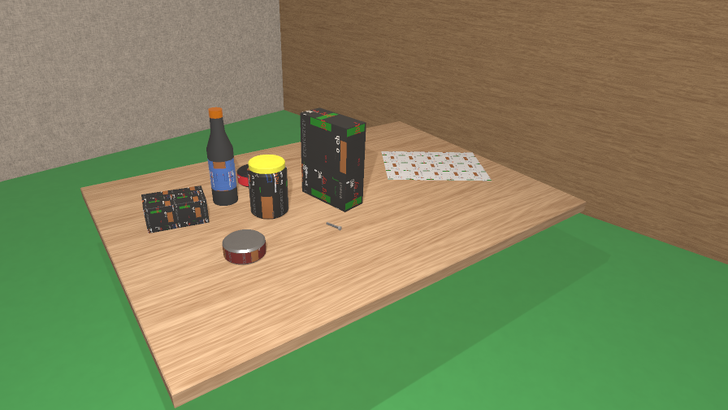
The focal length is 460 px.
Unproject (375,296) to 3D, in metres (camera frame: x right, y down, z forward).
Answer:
(0.022, 0.168, 0.845)

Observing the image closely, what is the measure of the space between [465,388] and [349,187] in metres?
1.152

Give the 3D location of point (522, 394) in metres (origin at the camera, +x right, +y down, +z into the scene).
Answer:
(0.623, 0.745, 1.818)

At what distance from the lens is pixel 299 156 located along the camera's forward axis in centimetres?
140.4

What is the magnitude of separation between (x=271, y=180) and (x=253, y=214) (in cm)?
10.9

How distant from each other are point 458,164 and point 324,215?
507 millimetres

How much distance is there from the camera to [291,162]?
4.476ft

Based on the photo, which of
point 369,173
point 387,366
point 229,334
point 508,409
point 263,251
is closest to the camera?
point 229,334

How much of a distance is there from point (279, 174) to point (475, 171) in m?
0.618

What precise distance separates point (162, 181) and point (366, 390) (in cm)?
111.9

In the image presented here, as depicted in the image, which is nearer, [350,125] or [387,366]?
[350,125]

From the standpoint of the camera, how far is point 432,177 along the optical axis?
130.8 cm

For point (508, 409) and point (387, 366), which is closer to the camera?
point (508, 409)

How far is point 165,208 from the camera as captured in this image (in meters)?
0.988

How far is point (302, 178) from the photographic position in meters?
1.179

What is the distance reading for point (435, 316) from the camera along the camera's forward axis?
2.193 metres

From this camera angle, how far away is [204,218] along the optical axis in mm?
1037

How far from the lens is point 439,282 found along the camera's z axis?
2.419 metres

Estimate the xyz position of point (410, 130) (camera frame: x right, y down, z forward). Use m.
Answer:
(0.168, -0.267, 1.655)

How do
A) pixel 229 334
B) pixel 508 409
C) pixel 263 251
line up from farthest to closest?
pixel 508 409 → pixel 263 251 → pixel 229 334

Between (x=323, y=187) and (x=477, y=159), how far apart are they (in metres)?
0.554

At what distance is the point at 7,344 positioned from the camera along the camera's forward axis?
193.4 centimetres

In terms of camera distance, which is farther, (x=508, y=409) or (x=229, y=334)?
(x=508, y=409)
